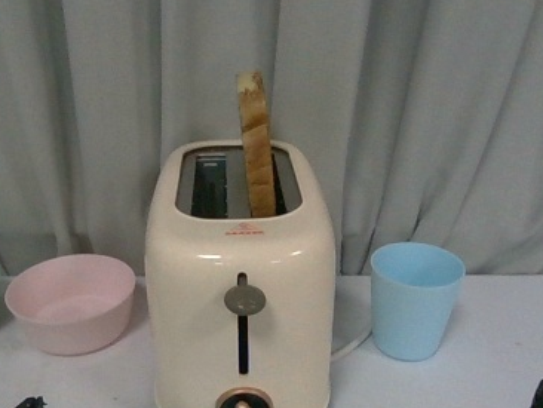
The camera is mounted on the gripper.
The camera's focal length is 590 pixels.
If you stuck a marker halfway between the toaster at column 239, row 284 and the light blue cup at column 408, row 321, which side of the marker would the toaster at column 239, row 284 be on, left or right?
left
Sweeping across the picture rightward, which of the light blue cup at column 408, row 321 or the toaster at column 239, row 284 gets touched last?
the light blue cup
